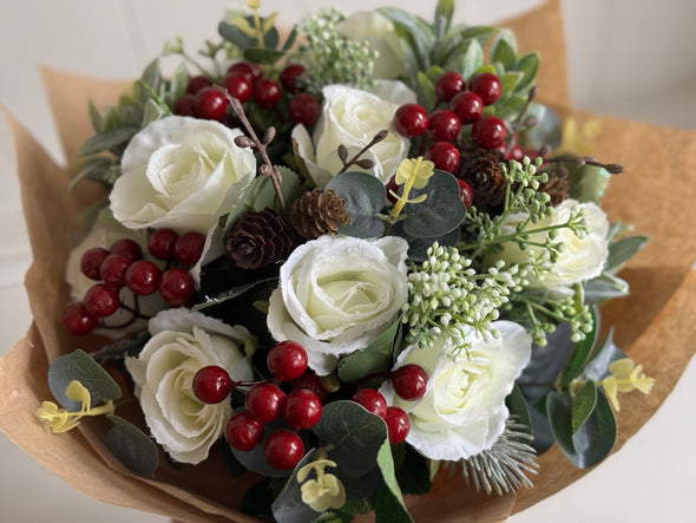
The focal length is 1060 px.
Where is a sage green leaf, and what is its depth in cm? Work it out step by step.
Pixel: (580, 352)
Opposite edges: (564, 385), (598, 312)
Apparent size = √((598 − 564)² + (385 − 312)²) = 81 px
Actual size ≈ 3.7 cm
Distance from the camera = focal length × actual size / apparent size = 1060 × 3.7 / 81 = 48.4 cm
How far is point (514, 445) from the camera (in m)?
0.466
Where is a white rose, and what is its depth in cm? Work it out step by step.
Pixel: (177, 376)
Opposite edges: (177, 461), (192, 312)
Apparent size = √((192 − 177)² + (461 − 312)²) = 150 px
Actual size ≈ 6.5 cm
Distance from the camera = focal length × actual size / apparent size = 1060 × 6.5 / 150 = 45.9 cm
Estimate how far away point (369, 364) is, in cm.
44.6
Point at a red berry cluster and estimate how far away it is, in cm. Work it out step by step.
Pixel: (249, 91)
Opposite edges: (177, 100), (314, 97)
Apparent size = √((314 − 177)² + (100 − 97)²) = 137 px
Actual size ≈ 6.7 cm
Distance from the camera = focal length × actual size / apparent size = 1060 × 6.7 / 137 = 51.8 cm
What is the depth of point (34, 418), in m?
0.452
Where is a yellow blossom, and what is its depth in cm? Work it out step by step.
Pixel: (67, 417)
Opposite edges: (40, 419), (111, 400)
Apparent size = √((111 − 40)² + (419 − 400)²) = 73 px
Actual size ≈ 3.1 cm
Distance from the camera = focal length × actual size / apparent size = 1060 × 3.1 / 73 = 45.0 cm
